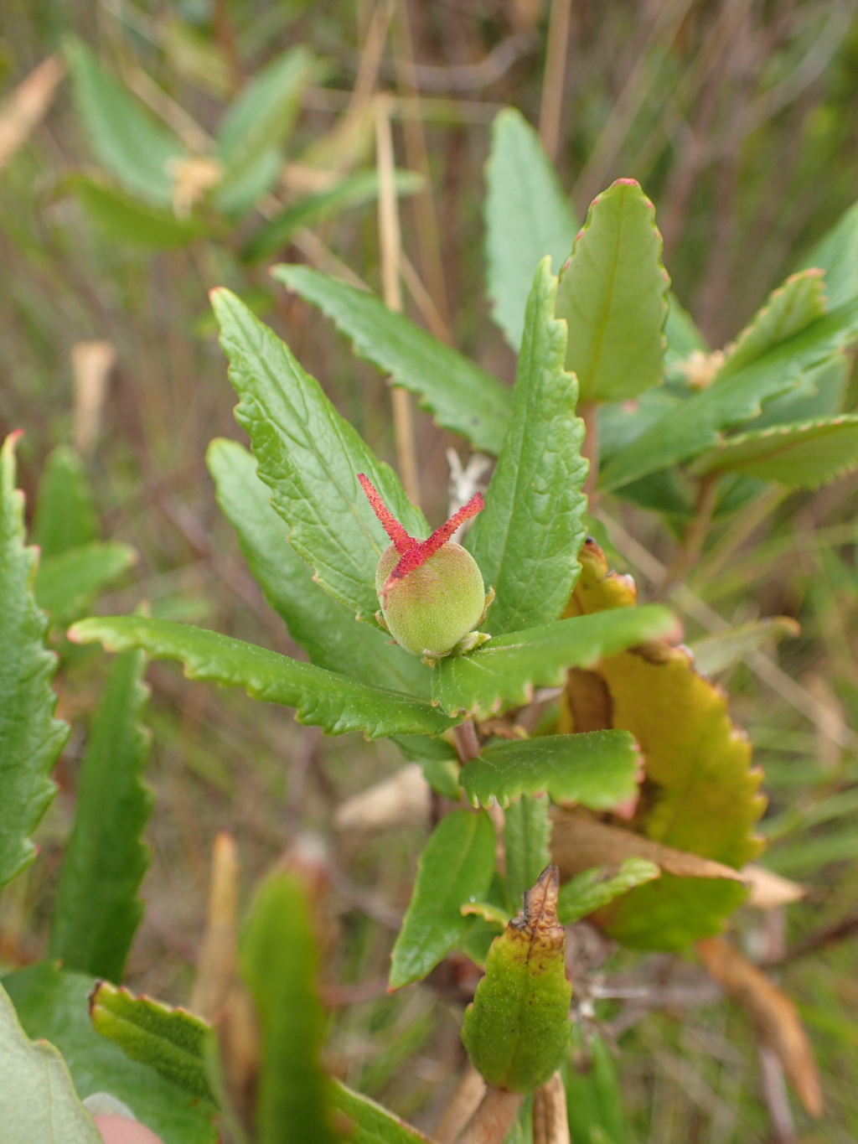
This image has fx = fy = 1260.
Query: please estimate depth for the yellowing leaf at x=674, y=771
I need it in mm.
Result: The depth is 166 millimeters.
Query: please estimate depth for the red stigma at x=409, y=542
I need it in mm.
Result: The depth is 132 millimeters.
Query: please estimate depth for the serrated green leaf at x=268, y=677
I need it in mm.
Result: The depth is 124 millimeters.
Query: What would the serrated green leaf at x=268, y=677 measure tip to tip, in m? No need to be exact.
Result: 0.04 meters, roughly.
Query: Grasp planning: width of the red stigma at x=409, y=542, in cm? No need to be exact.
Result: Something like 1 centimeter.
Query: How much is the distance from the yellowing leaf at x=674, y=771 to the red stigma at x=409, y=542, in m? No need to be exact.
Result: Best guess: 0.06 meters.
